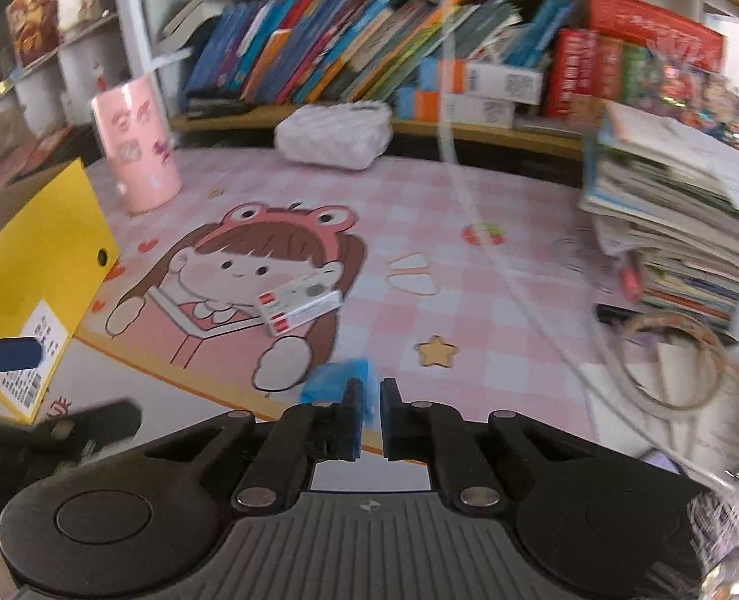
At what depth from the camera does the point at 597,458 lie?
0.196 feet

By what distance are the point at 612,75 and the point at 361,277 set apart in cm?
45.6

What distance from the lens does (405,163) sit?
1.404 feet

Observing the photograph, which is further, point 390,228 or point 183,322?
point 390,228

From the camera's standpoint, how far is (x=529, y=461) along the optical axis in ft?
0.212

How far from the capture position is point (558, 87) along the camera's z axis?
37.3cm

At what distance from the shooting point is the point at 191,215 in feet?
1.234

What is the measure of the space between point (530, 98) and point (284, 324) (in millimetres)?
369

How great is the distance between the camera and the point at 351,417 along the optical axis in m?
0.102

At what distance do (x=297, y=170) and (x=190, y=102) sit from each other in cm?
31.5

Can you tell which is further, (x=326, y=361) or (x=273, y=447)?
(x=326, y=361)

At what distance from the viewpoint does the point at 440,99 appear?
1.328ft

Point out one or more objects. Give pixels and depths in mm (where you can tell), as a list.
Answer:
- white cable [490, 249]
- tape ring [676, 361]
- pink cartoon desk mat [474, 298]: 263 mm
- open yellow cardboard box [41, 285]

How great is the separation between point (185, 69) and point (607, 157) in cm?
68.0

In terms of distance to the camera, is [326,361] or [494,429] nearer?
[494,429]

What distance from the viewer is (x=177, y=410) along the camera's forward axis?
8.18 inches

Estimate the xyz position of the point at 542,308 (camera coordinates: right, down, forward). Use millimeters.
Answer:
(124, 6, 252)

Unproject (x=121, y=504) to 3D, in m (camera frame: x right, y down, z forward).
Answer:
(-0.040, 0.033, 0.044)
